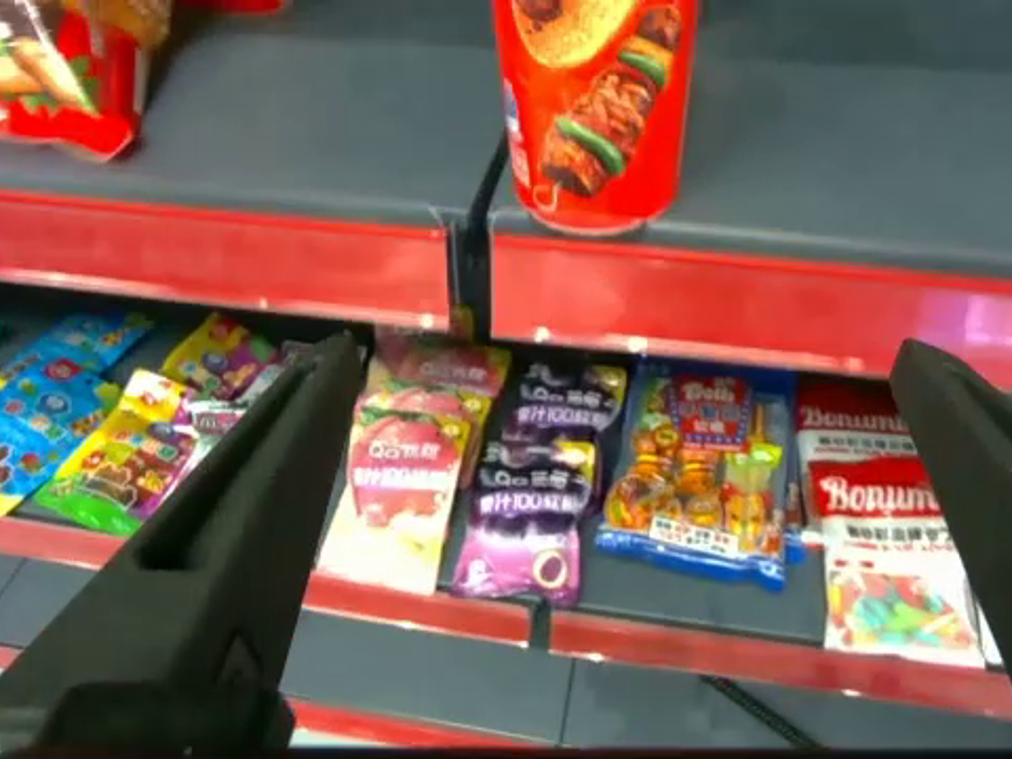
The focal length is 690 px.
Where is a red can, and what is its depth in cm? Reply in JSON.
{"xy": [591, 106], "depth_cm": 22.2}
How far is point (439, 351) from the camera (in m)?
0.733
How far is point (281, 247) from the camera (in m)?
0.287
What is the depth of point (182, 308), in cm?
82.3
